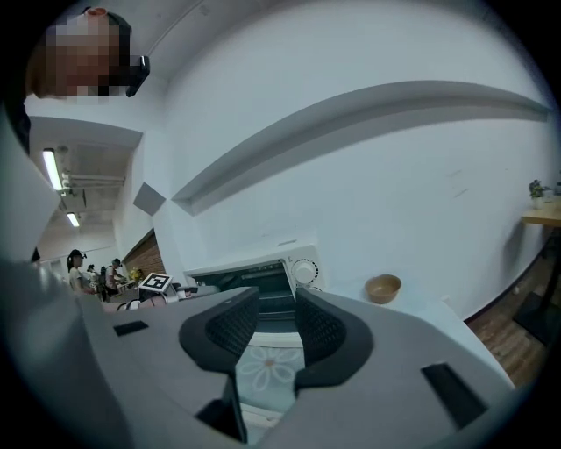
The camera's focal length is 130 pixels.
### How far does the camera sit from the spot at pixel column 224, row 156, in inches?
It's 23.9 in away.

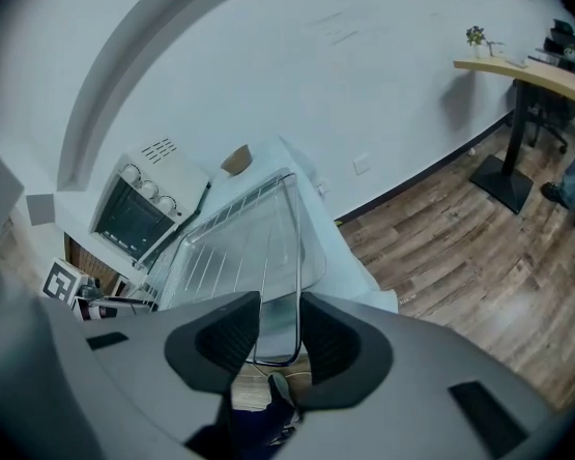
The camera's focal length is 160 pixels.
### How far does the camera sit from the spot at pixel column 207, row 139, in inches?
It's 22.3 in away.

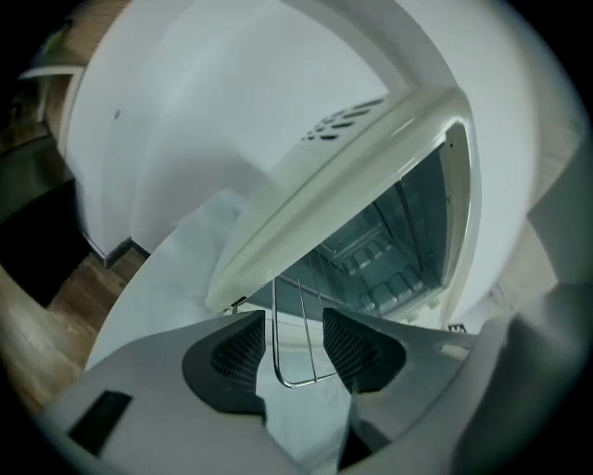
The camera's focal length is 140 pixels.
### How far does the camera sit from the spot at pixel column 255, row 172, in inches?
It's 15.5 in away.

